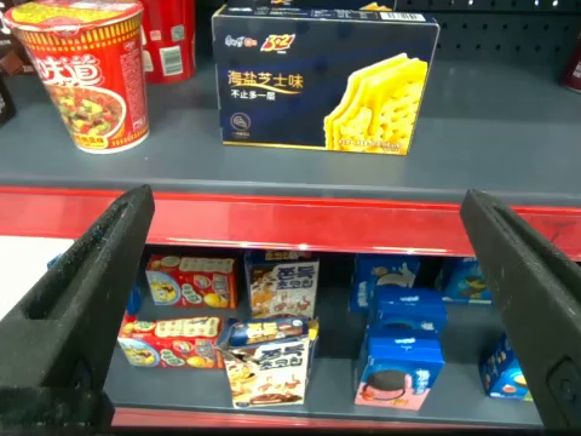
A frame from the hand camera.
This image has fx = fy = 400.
[request] how far past the point at (x=545, y=55) is the point at (x=332, y=369), depth-wise
A. 8.2 inches
B. 3.9 inches
[reply] B. 3.9 inches
[request] From the point at (x=287, y=114), how far is the point at (x=332, y=369)?
A. 38.7 inches
B. 11.6 inches
C. 25.9 inches
D. 17.4 inches
[reply] D. 17.4 inches
[request] what is distance of the point at (x=550, y=270) to the camera
A. 3.8 inches
B. 7.0 inches
[reply] A. 3.8 inches
[request] How far does the camera sit from the point at (x=151, y=164)?
A. 42.3 inches
B. 12.5 inches
C. 23.0 inches
D. 6.8 inches
[reply] B. 12.5 inches
[request] Quick one: depth of the point at (x=113, y=116)?
A. 8.5 inches
B. 5.9 inches
C. 12.2 inches
[reply] C. 12.2 inches
[request] What's the distance to the point at (x=287, y=114) from the camera position?
A. 12.6 inches
B. 6.7 inches
[reply] A. 12.6 inches
[request] Estimate how far from the lens the point at (x=298, y=196) is.
A. 7.6 inches
B. 11.9 inches
C. 18.4 inches
[reply] B. 11.9 inches
